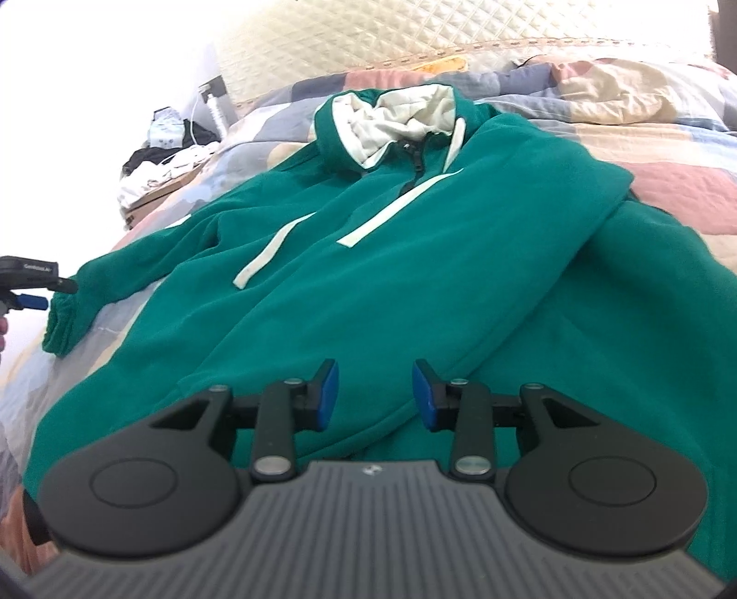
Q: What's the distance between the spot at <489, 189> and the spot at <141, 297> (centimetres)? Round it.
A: 47
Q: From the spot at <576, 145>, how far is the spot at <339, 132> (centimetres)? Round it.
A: 32
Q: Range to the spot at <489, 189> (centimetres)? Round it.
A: 29
